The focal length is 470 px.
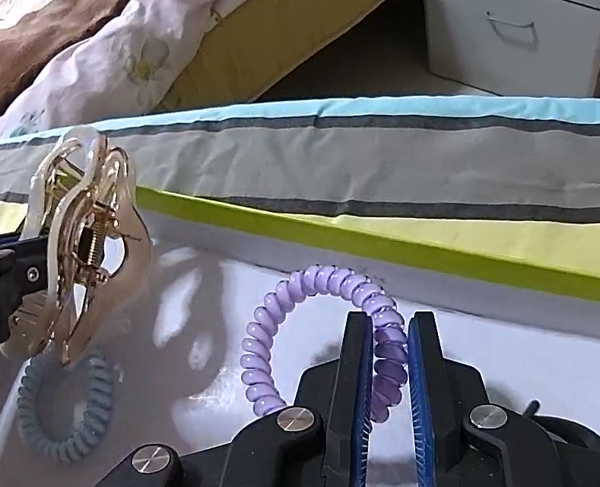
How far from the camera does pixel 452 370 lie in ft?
0.306

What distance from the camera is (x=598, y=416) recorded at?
4.68 inches

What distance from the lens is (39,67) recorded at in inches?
19.76

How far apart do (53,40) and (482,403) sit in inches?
27.37

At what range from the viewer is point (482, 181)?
0.182m

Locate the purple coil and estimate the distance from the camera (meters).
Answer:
(312, 331), 0.163 meters

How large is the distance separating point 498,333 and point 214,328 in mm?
102

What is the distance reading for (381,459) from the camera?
0.132 meters

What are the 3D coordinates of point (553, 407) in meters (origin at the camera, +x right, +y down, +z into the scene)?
(0.077, 0.054, 0.125)

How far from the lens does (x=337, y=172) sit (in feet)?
0.671

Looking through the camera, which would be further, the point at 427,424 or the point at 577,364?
the point at 577,364

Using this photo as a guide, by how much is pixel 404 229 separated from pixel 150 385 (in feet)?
0.379

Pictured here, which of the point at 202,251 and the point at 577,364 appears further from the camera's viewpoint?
the point at 202,251

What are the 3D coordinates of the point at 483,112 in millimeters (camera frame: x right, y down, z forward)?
(85, -62, 203)

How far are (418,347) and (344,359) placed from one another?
0.017 metres

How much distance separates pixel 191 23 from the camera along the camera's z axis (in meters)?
0.547

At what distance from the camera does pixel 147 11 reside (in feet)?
1.671

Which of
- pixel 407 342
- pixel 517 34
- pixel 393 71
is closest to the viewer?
pixel 407 342
